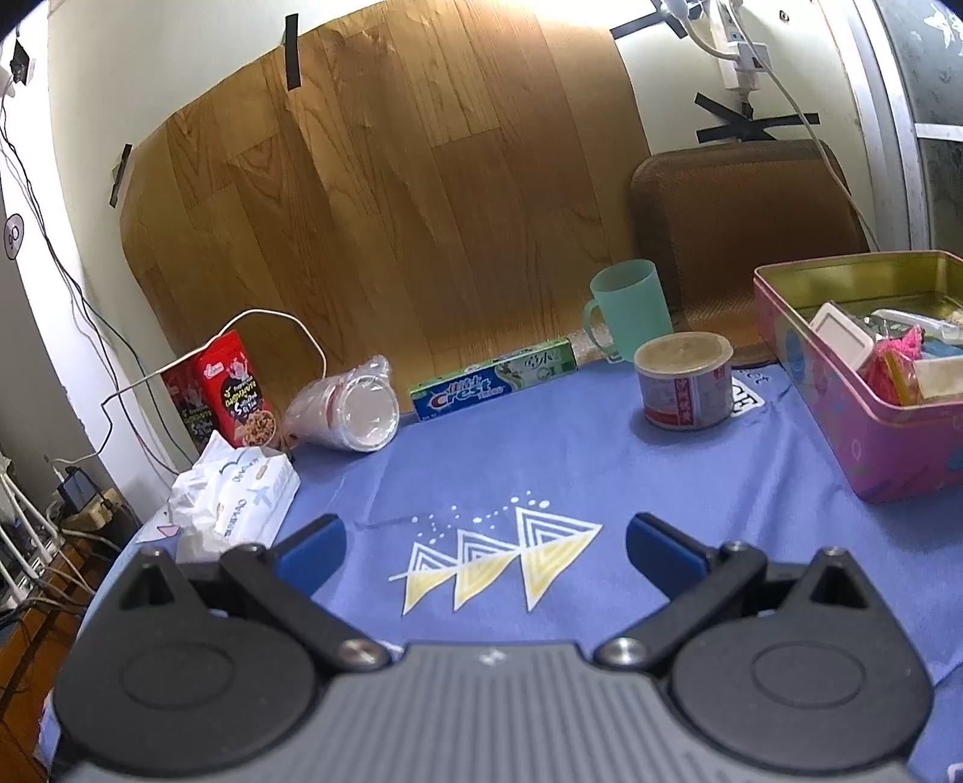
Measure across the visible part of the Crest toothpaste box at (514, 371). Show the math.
True span ≈ 20.4 cm
Opposite edges: (413, 405), (573, 352)
Apparent span = sqrt((573 - 413)^2 + (405 - 352)^2) = 169 px
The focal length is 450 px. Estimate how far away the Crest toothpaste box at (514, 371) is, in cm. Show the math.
Depth = focal length * true span / apparent span = 450 * 20.4 / 169 = 54.3 cm
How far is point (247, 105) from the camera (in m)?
0.440
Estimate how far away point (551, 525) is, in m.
0.303
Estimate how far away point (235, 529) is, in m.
0.338
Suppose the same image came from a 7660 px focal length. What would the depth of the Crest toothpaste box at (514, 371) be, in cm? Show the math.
Depth = focal length * true span / apparent span = 7660 * 20.4 / 169 = 924.6 cm
